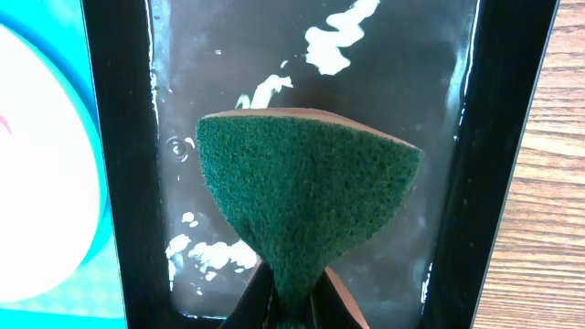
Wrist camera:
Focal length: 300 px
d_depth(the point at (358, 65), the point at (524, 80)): 0.036 m.
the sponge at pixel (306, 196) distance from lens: 0.072 m.
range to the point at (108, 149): 0.140 m.
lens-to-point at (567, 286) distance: 0.187 m.
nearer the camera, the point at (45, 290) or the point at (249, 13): The point at (249, 13).
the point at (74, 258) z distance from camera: 0.196 m.
